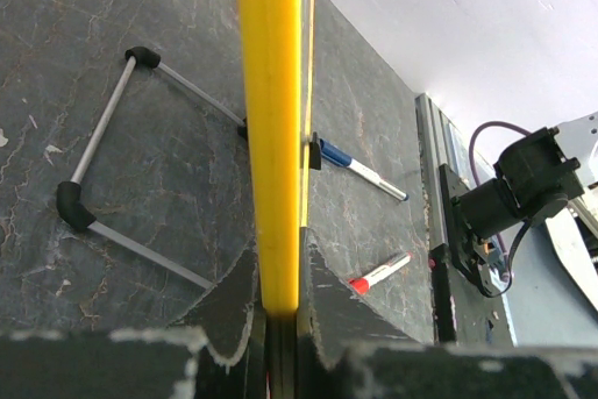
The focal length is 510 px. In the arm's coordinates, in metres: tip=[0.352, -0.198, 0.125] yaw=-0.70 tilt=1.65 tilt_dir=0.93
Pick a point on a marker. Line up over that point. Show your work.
Marker: at (335, 156)
Going straight down, the gripper lands at: (102, 370)
Error right in the image ≈ 0.167 m
Error up in the image ≈ 0.256 m
Image right, in the arm's axes = (cos(yaw), sin(yaw)) = (cos(-0.70), sin(-0.70)) = (0.765, -0.644)
Image up, in the arm's axes = (-sin(yaw), cos(yaw)) = (0.644, 0.765)
Move = error right × image right + error up × image up = 0.167 × (0.765, -0.644) + 0.256 × (0.644, 0.765) = (0.293, 0.088) m
Target = tip + move = (0.352, -0.198) + (0.293, 0.088) = (0.645, -0.110) m
Length of the move = √(0.293² + 0.088²) = 0.306 m
Lined up already (within 0.02 m)? 0.306 ≥ 0.02, so no
